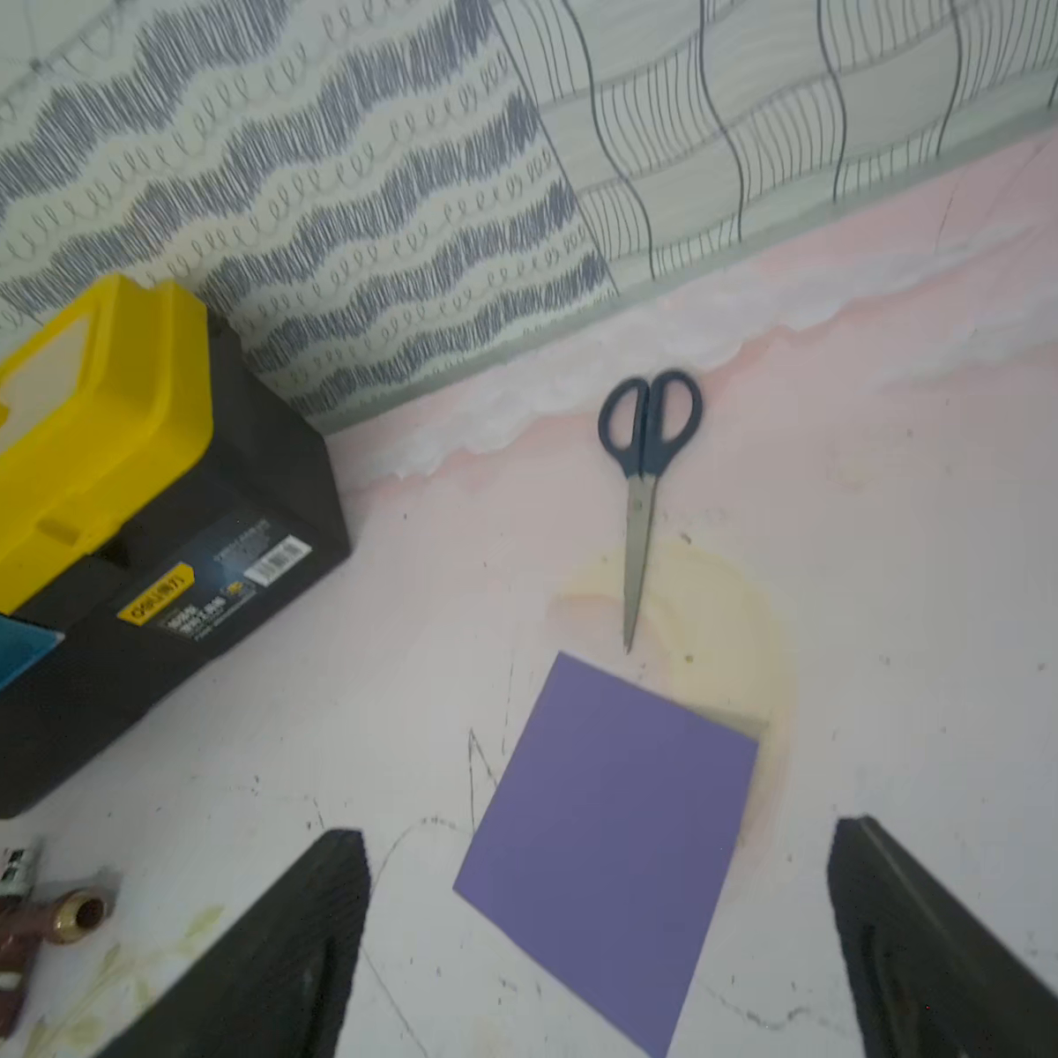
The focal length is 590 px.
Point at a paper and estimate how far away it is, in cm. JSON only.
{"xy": [597, 861], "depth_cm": 27.2}
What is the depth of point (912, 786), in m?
0.237
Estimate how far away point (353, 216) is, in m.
0.413
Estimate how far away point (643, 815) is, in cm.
27.3
